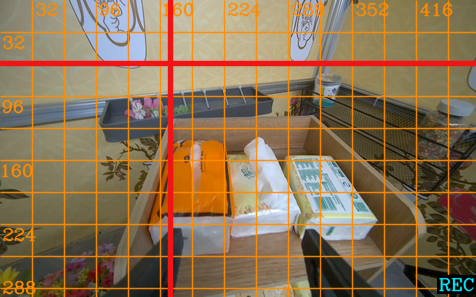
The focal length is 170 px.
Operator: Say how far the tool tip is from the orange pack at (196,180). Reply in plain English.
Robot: 128 millimeters away.
